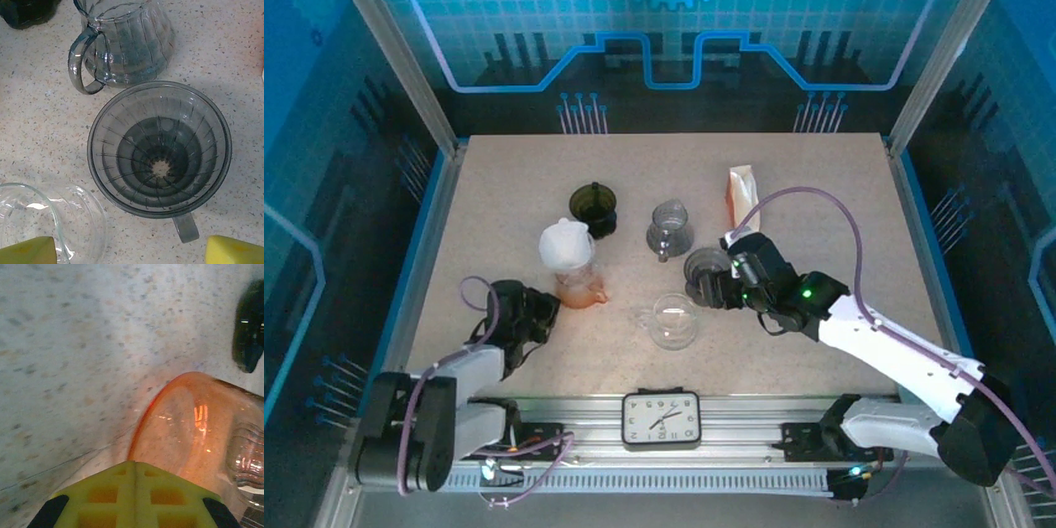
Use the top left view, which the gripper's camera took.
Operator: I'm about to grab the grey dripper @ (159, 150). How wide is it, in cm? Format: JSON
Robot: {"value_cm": 11}
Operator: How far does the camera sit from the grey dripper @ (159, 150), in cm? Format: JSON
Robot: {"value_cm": 25}
